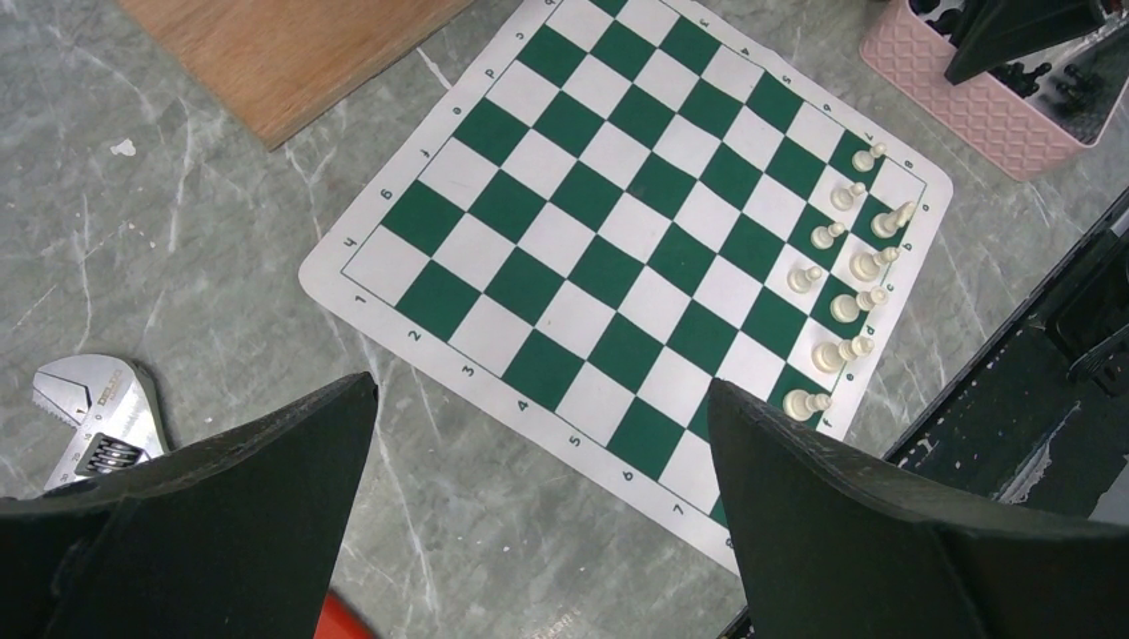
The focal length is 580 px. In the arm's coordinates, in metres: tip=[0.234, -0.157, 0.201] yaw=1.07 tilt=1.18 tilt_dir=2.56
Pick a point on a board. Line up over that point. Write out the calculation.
Board: at (562, 252)
Where the gripper would land: (494, 444)
Error right in the image ≈ 0.037 m
Error up in the image ≈ 0.117 m
Image right, in the arm's axes = (cos(yaw), sin(yaw)) = (cos(1.07), sin(1.07)) = (0.480, 0.877)
Image up, in the arm's axes = (-sin(yaw), cos(yaw)) = (-0.877, 0.480)
Move = error right · image right + error up · image up = 0.037 · (0.480, 0.877) + 0.117 · (-0.877, 0.480) = (-0.085, 0.089) m
New position = tip + move = (0.234, -0.157) + (-0.085, 0.089) = (0.149, -0.068) m
Length of the move = √((-0.085)² + 0.089²) = 0.123 m
Lined up to begin with (within 0.02 m)? 0.123 ≥ 0.02, so no
